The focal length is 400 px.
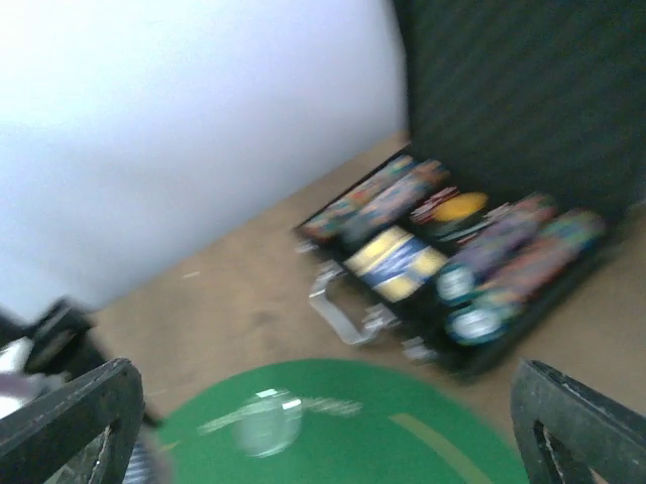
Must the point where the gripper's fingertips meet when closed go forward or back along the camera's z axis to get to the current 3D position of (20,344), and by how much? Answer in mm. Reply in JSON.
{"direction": "forward", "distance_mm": 115}

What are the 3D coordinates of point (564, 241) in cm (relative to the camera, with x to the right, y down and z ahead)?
(22.0, 0.0, 35.2)

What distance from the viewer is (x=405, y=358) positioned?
14.95 inches

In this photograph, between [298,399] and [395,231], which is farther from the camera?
[395,231]

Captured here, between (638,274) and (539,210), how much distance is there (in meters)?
0.099

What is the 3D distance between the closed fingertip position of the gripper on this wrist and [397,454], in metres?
0.273

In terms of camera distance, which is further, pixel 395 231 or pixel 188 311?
pixel 188 311

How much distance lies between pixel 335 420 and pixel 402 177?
0.302 meters

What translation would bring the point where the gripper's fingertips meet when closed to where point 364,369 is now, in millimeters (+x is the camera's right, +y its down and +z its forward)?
(42, 91, 290)

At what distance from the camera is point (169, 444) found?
16.12 inches

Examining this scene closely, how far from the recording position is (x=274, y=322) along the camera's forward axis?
0.477 metres

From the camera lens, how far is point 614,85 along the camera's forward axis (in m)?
0.314

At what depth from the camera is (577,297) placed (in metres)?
0.355

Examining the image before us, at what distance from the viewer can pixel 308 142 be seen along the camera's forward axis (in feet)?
2.254

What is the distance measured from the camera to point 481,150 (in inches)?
18.09

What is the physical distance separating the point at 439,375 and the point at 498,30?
1.092ft

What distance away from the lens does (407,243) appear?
0.450 meters

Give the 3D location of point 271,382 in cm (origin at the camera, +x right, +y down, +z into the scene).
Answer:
(-5.3, 14.9, 41.5)

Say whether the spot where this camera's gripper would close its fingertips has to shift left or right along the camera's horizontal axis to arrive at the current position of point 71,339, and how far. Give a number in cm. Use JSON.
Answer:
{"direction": "left", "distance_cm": 13.6}

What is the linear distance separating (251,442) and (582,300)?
0.332 m

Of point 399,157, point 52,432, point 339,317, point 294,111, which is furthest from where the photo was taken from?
point 294,111

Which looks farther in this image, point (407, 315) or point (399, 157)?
point (399, 157)

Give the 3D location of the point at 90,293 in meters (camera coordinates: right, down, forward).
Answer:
(-0.416, 0.094, 0.705)

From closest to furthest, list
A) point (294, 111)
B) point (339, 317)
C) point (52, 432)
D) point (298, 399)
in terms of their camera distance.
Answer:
1. point (52, 432)
2. point (298, 399)
3. point (339, 317)
4. point (294, 111)

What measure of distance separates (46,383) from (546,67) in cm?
44.4

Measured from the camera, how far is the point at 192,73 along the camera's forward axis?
0.565 metres

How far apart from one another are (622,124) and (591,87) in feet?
0.130
